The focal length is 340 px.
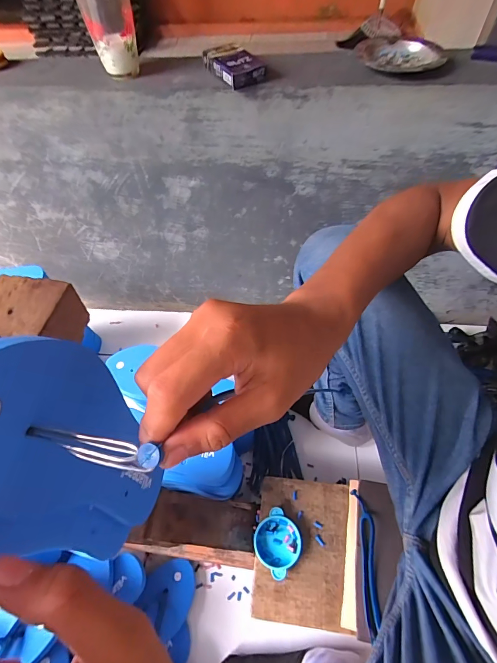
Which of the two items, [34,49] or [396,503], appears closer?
[396,503]

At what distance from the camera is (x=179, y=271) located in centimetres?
78.5

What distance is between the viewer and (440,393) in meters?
0.392

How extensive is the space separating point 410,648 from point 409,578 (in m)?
0.082

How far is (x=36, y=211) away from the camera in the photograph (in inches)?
26.30

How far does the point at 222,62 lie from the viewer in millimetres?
448

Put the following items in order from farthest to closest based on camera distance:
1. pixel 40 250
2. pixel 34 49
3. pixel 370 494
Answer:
pixel 34 49, pixel 40 250, pixel 370 494

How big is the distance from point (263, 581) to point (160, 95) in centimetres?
72.7

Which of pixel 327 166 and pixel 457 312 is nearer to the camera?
pixel 327 166

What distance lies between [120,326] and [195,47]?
5.850 feet

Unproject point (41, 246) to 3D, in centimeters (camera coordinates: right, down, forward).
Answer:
(-46.1, -18.8, 75.1)

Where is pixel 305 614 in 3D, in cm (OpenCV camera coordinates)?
(8.2, 40.5, 48.4)

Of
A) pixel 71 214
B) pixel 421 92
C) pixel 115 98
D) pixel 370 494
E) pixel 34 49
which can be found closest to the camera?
pixel 421 92

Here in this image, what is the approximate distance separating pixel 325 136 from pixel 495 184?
0.287 m

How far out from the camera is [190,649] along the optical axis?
1.789 feet

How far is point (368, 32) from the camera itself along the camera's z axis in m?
1.530

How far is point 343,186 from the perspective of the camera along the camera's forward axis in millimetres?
564

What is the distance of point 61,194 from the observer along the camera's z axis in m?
0.631

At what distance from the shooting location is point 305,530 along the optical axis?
0.543 meters

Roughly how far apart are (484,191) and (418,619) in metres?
0.433

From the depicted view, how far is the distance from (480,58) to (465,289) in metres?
0.421

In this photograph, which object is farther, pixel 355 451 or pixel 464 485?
pixel 355 451

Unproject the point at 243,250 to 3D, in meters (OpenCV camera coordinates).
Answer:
(-0.010, -0.169, 0.704)
